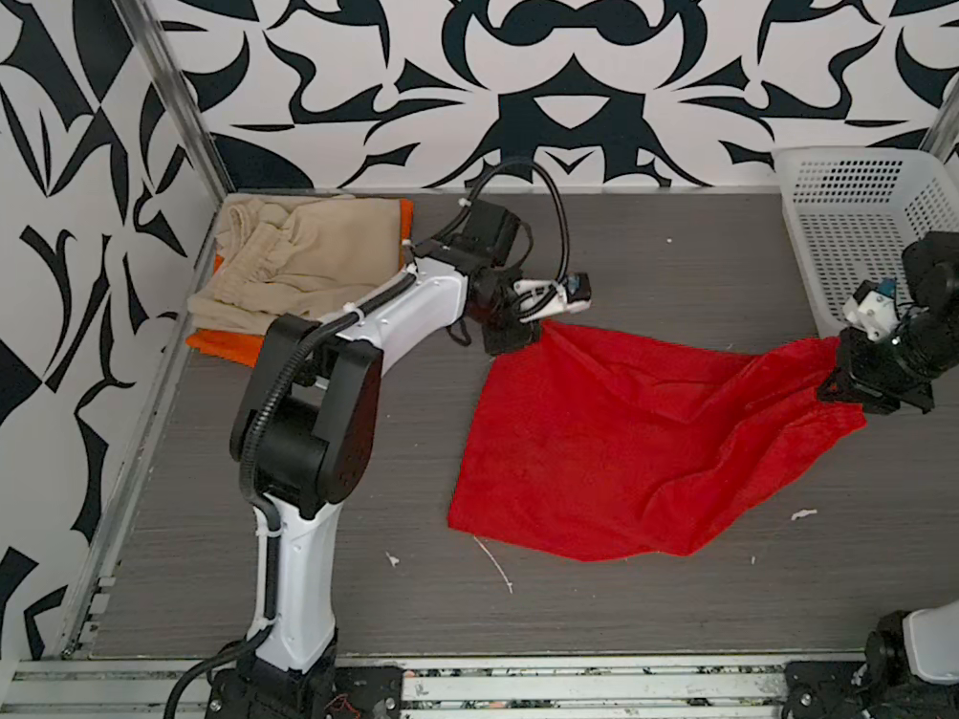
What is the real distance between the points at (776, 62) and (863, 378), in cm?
57.1
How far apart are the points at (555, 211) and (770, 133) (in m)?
0.525
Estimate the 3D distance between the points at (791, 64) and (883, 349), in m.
0.556
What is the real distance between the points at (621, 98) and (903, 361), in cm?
62.0
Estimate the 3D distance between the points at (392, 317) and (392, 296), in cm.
2.3
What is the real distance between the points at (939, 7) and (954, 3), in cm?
1.9
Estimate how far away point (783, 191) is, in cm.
111.0
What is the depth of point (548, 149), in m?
1.230
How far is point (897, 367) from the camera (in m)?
0.706
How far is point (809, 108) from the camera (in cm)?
117.5
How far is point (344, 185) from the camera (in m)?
1.286
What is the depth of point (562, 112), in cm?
117.4
